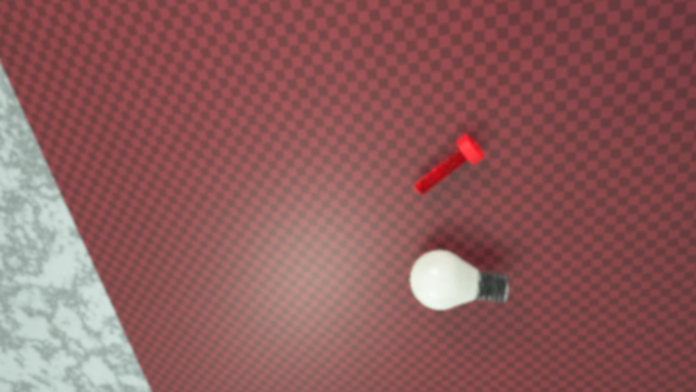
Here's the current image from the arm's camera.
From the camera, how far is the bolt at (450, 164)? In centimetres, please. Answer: Approximately 38.2 cm
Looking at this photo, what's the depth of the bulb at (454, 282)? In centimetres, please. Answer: Approximately 39.0 cm
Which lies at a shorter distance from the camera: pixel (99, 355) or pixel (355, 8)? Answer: Pixel (355, 8)
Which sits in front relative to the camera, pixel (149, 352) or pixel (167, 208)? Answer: Pixel (167, 208)
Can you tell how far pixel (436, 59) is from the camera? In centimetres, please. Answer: Approximately 36.9 cm
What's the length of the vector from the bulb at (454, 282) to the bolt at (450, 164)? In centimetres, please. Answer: Approximately 9.7 cm
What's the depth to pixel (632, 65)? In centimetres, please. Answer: Approximately 34.4 cm
